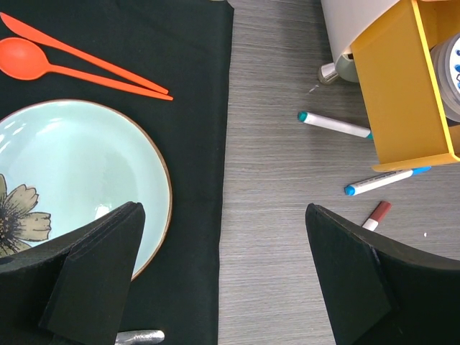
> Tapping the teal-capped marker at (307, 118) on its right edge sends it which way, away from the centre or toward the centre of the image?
toward the centre
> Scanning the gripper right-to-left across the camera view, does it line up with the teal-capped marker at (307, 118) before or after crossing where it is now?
before
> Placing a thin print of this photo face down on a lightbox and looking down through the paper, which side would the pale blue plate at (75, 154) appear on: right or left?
right
